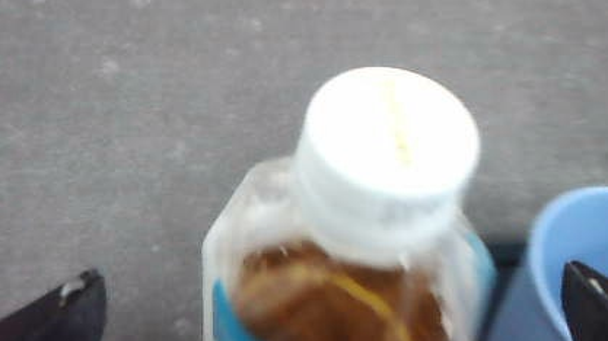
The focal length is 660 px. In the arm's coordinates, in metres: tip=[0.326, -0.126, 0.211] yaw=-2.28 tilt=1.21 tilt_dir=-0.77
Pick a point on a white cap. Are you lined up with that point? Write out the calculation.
White cap: pixel (388, 144)
Spot straight below the gripper: (338, 296)
Gap right in the picture ≈ 0.004 m
Gap up in the picture ≈ 0.010 m
Picture right, in the arm's axes = (cos(yaw), sin(yaw)) = (cos(-2.28), sin(-2.28)) = (-0.651, -0.759)
Picture up, in the arm's axes = (-sin(yaw), cos(yaw)) = (0.759, -0.651)
Move = gap right × picture right + gap up × picture up = 0.004 × (-0.651, -0.759) + 0.010 × (0.759, -0.651) = (0.005, -0.010) m
New position = tip + move = (0.326, -0.126) + (0.005, -0.010) = (0.331, -0.136) m
Length of the move = √(0.005² + (-0.010)²) = 0.011 m
Lined up (within 0.02 m)? 0.011 < 0.02, so yes
